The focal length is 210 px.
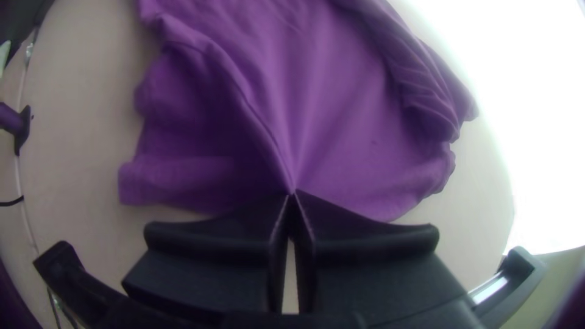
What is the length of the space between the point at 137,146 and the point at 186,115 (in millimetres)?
47

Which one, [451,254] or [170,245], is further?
[451,254]

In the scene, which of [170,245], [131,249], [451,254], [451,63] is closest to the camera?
[170,245]

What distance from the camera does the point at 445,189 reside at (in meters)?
0.20

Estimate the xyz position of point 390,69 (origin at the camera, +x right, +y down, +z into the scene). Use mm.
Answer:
(113, -81, 214)

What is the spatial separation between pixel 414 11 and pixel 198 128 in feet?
1.37

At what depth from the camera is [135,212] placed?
0.374ft

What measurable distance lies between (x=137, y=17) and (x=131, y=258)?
23.3 cm

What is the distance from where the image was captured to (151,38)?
149 millimetres

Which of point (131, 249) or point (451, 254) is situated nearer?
point (131, 249)

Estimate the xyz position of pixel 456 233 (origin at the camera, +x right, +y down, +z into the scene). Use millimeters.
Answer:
(209, 120, 186)

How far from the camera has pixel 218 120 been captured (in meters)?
0.15

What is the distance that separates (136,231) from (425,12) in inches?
22.24

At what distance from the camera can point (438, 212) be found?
0.18 m

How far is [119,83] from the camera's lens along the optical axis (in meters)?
0.13

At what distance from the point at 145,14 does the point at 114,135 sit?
0.13m

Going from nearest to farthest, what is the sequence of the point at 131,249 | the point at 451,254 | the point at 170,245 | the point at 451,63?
the point at 170,245, the point at 131,249, the point at 451,254, the point at 451,63

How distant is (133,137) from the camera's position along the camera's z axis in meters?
0.13

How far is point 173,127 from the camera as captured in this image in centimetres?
14.0

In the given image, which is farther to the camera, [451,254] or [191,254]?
[451,254]

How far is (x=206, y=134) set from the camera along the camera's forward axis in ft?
0.47

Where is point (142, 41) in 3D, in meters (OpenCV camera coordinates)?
(-0.147, -0.096, 0.149)

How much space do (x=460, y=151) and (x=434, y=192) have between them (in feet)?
0.32
